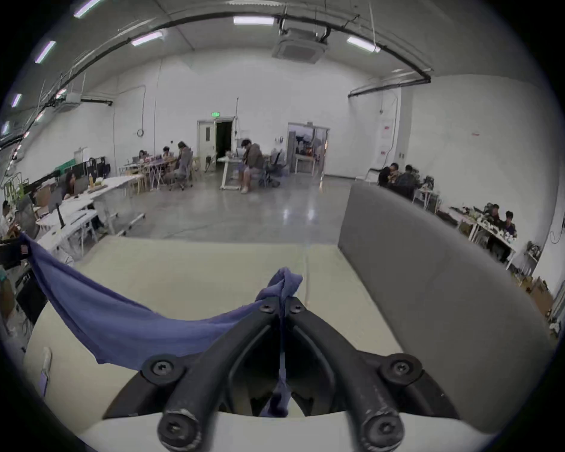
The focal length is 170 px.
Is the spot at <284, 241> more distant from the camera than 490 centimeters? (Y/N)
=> N
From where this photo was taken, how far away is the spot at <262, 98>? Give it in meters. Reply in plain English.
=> Seen from the camera, the spot at <262, 98> lies at a depth of 5.119 meters.
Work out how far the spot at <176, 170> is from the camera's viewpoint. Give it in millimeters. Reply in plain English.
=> Looking through the camera, the spot at <176, 170> is about 3633 millimeters away.
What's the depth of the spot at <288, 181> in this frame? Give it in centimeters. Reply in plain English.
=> Seen from the camera, the spot at <288, 181> lies at a depth of 533.5 centimeters.
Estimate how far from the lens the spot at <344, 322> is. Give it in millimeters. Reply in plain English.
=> From the viewpoint of this photo, the spot at <344, 322> is 632 millimeters away.
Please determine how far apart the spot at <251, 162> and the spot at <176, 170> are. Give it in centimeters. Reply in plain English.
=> A string stretched from the spot at <251, 162> to the spot at <176, 170> would measure 201.3 centimeters.
